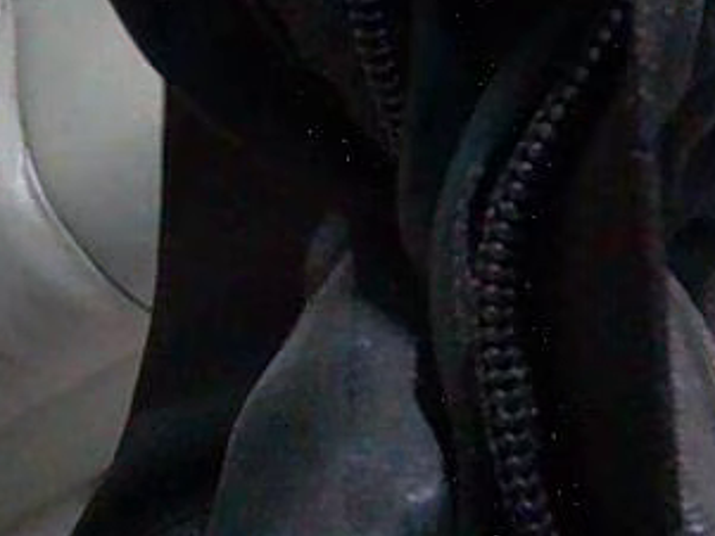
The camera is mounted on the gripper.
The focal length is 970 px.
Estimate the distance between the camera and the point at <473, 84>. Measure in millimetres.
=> 69
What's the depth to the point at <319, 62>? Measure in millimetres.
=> 78
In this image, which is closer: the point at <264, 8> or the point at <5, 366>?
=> point at <264, 8>
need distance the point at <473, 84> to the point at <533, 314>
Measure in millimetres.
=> 18
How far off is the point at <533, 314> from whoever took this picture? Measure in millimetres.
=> 62
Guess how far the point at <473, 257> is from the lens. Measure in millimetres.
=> 61
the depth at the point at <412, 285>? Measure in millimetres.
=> 70
